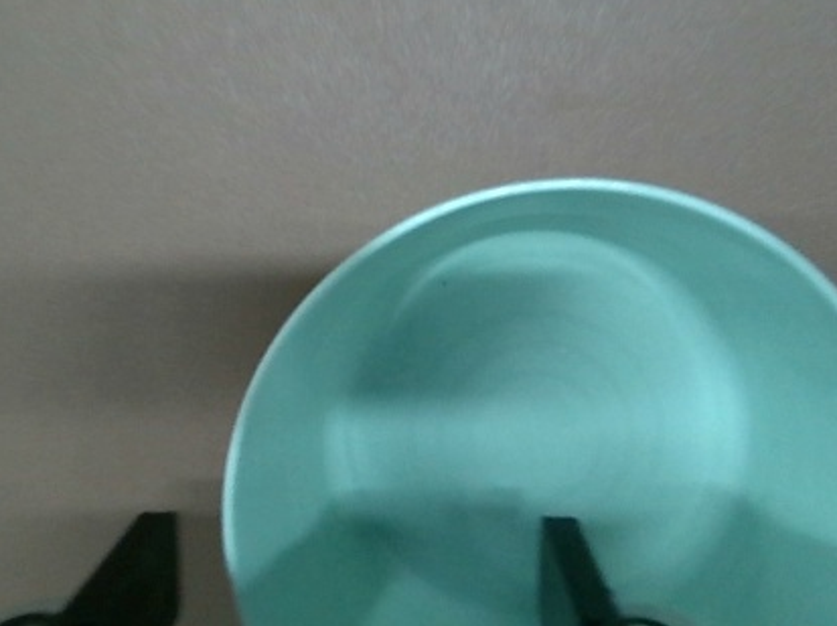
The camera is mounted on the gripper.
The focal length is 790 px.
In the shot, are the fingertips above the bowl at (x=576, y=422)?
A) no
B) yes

A

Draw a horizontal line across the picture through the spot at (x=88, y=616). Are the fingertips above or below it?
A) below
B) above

B

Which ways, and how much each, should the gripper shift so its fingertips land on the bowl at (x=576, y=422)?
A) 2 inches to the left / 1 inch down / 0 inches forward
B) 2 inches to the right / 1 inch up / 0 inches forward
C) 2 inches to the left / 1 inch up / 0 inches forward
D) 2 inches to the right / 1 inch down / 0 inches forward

B

